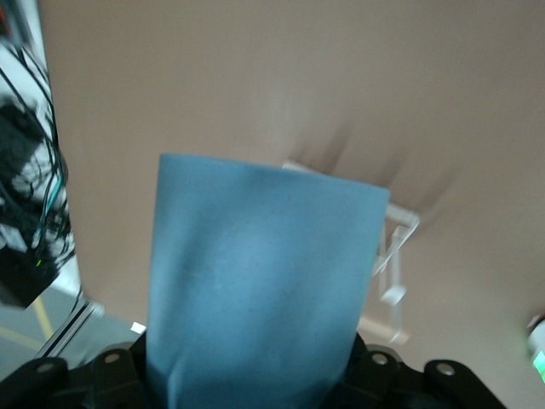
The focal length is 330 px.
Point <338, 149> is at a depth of 0.48 metres.
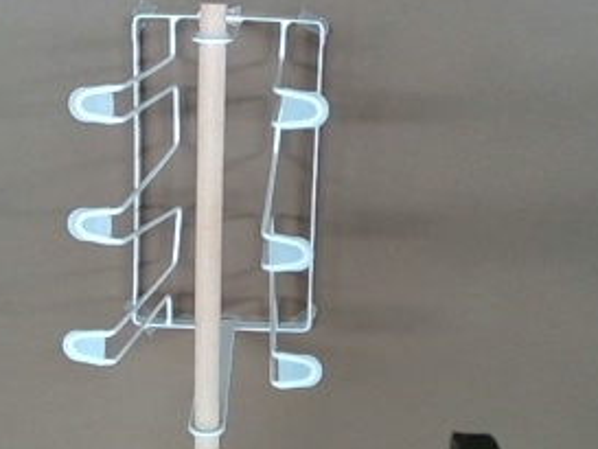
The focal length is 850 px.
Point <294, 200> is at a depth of 0.62 metres.
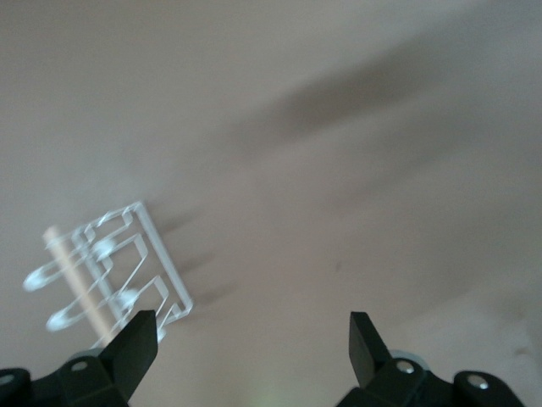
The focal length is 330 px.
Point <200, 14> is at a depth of 0.57 metres.
